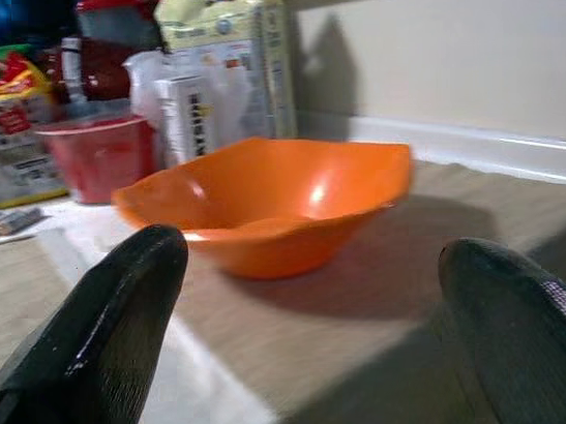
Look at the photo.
Measured from the camera, is the bowl at <266, 203> farther than the point at <384, 306>?

Yes

Quick one: depth of the point at <392, 115>?

51.8 cm

Checking: how far is the point at <309, 51> from the bowl at <266, 203>?

33.6 cm

How far back from the lens is the point at <385, 132>?

52.2 cm

What's the distance to the point at <150, 94> from the camera position?

42.2 cm

